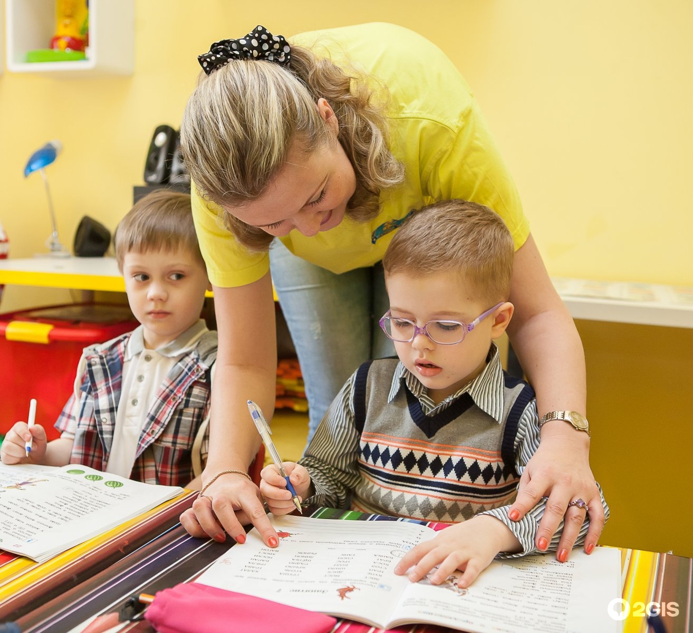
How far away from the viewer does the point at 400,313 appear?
952mm

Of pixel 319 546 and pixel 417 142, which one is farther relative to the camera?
pixel 417 142

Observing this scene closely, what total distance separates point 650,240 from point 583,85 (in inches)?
18.8

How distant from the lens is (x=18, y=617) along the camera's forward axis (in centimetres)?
61

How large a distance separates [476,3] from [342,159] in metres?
1.36

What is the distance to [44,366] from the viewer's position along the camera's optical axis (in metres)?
1.96

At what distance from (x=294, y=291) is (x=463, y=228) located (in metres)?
0.51

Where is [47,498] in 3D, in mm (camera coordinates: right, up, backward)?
(-379, -231, -874)

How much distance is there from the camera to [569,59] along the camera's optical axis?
196cm

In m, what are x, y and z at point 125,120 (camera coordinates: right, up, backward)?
(-0.79, 0.70, -2.47)

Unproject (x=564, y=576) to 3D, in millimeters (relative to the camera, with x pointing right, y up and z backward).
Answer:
(221, -263, -699)

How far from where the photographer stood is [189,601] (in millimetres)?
596

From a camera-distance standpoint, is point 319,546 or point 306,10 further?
point 306,10

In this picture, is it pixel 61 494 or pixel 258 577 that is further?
pixel 61 494

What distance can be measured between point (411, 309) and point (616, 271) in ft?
4.14

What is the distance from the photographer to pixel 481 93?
2055mm

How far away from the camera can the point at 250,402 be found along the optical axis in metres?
0.87

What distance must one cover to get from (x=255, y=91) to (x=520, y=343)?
54 centimetres

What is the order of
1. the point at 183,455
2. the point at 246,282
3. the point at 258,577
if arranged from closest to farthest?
the point at 258,577
the point at 246,282
the point at 183,455

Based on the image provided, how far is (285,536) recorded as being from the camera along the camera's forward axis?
31.0 inches

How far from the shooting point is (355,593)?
0.64m

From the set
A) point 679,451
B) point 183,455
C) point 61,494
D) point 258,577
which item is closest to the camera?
point 258,577

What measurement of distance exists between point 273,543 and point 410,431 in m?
0.31
